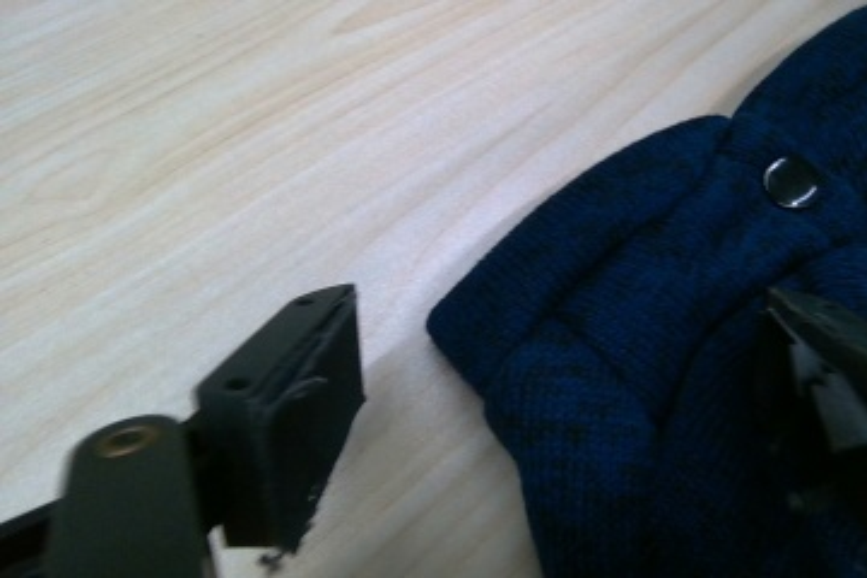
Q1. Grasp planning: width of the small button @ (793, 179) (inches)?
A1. I'd say 0.4in.

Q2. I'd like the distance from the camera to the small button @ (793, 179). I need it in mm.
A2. It's about 101mm away.

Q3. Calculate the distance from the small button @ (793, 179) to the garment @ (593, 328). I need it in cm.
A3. 5.2cm

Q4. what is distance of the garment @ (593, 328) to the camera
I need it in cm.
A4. It's about 8.6cm away.

